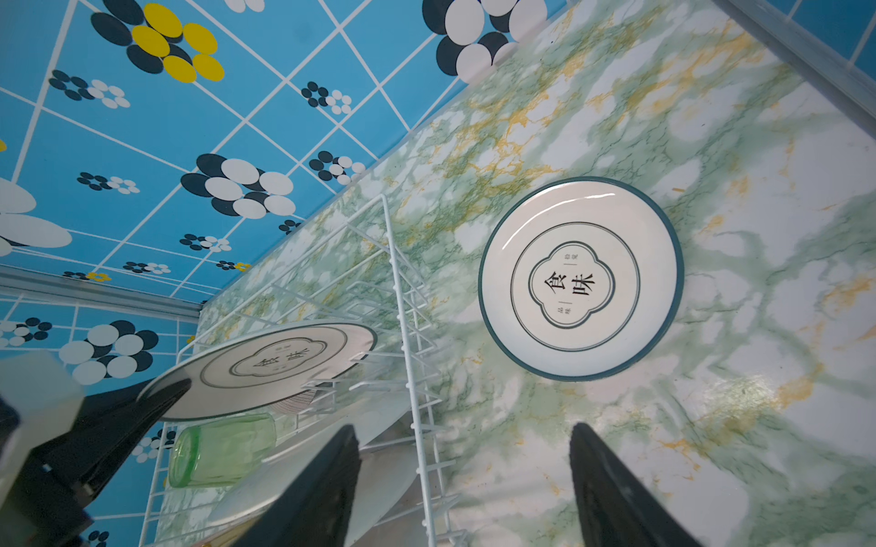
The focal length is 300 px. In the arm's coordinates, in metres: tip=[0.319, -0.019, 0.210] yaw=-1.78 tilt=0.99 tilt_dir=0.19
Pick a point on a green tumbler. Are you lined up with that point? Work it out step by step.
Green tumbler: pixel (222, 447)
Spot straight below the gripper: (586, 419)
Error right in the picture ≈ -0.427 m
Error up in the picture ≈ -0.030 m
Picture right, in the arm's axes = (cos(yaw), sin(yaw)) = (cos(-1.78), sin(-1.78)) = (-0.208, -0.978)
Picture up, in the arm's axes = (-sin(yaw), cos(yaw)) = (0.978, -0.208)
Move = error right × picture right + error up × picture up = -0.427 × (-0.208, -0.978) + (-0.030) × (0.978, -0.208) = (0.059, 0.424) m
Goal = tip + move = (0.319, -0.019) + (0.059, 0.424) = (0.378, 0.405) m
Length of the move = √(0.059² + 0.424²) = 0.428 m
Lined up (within 0.02 m)? 0.428 ≥ 0.02, so no
